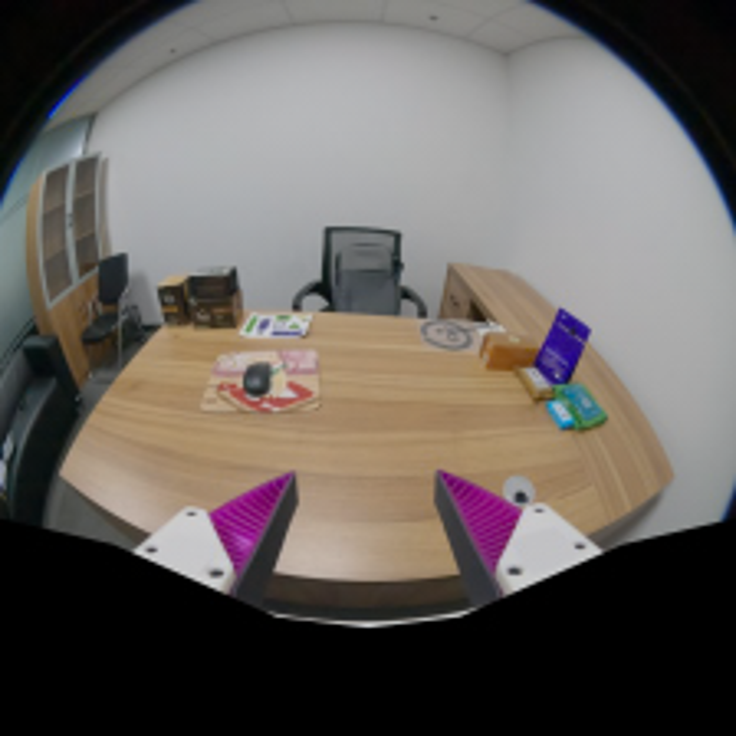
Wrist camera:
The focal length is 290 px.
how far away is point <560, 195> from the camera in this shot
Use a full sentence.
The estimated depth of point <560, 195> from the camera is 1020 mm.
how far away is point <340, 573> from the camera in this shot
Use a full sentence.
The estimated depth of point <340, 573> from the camera is 316 mm.
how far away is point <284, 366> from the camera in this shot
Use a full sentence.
The estimated depth of point <284, 366> from the camera is 660 mm.
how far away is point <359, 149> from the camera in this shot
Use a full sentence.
The estimated depth of point <359, 149> from the camera is 1425 mm.
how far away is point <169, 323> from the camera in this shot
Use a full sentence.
The estimated depth of point <169, 323> from the camera is 755 mm.
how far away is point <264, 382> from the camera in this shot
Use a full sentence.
The estimated depth of point <264, 382> from the camera is 569 mm.
